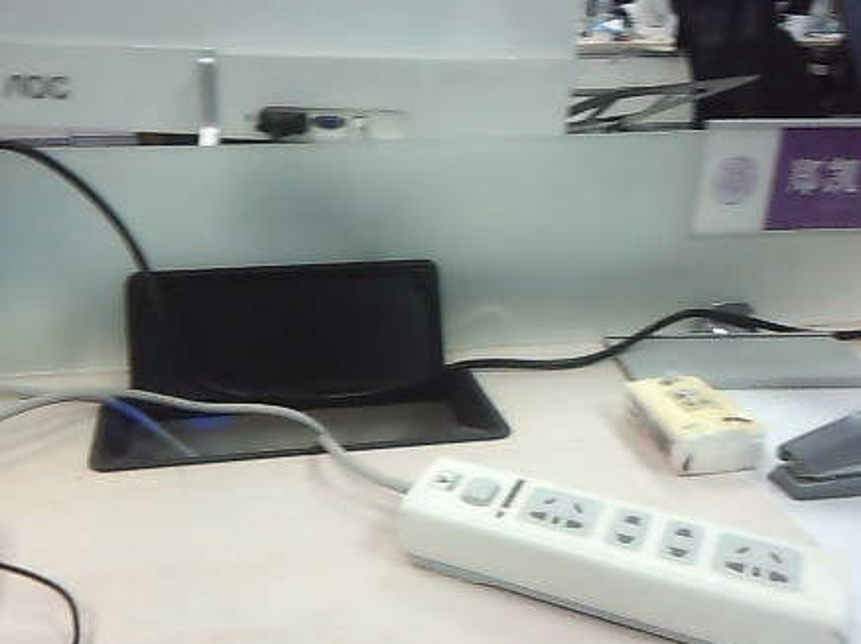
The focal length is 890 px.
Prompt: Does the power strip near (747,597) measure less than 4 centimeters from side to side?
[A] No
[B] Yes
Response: [A] No

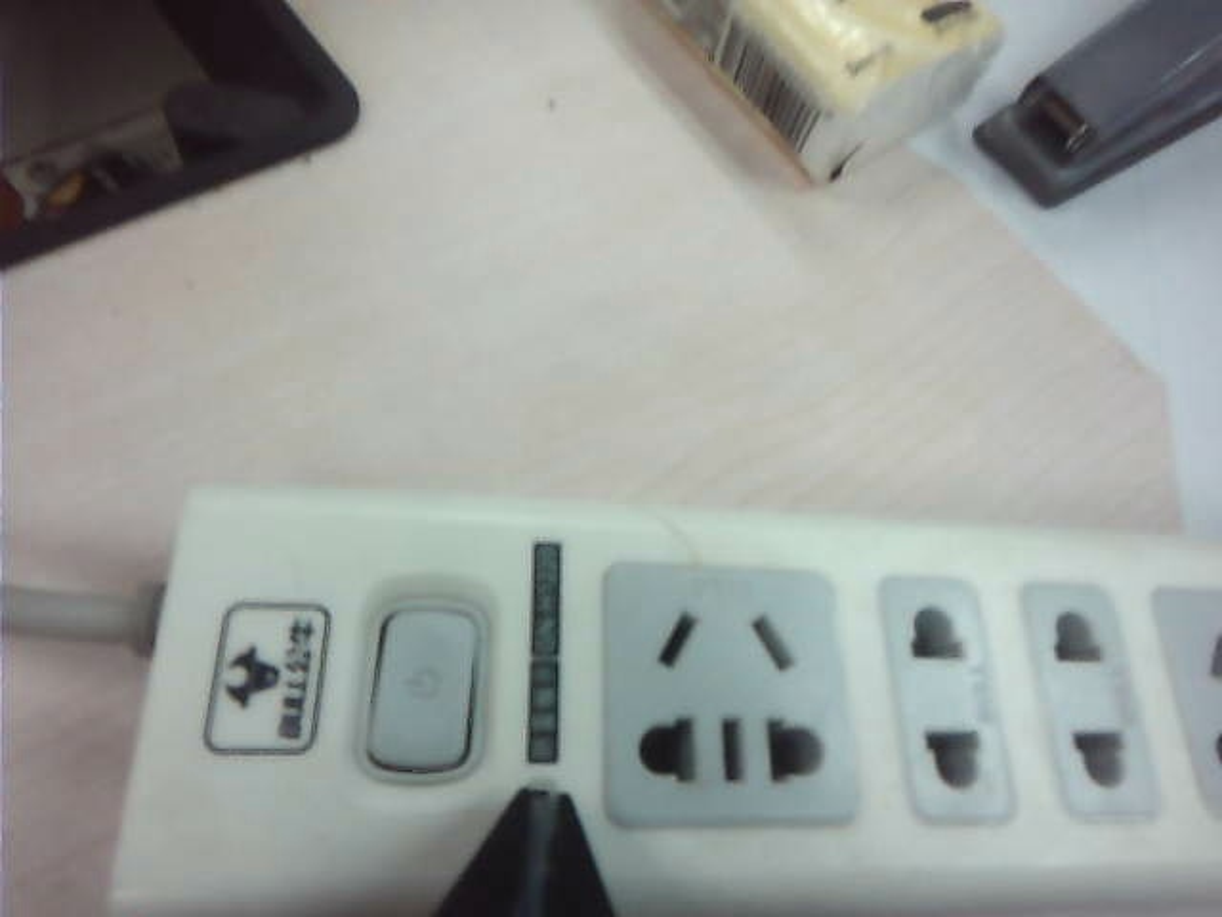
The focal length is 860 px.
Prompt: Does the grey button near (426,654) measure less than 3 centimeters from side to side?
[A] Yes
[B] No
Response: [A] Yes

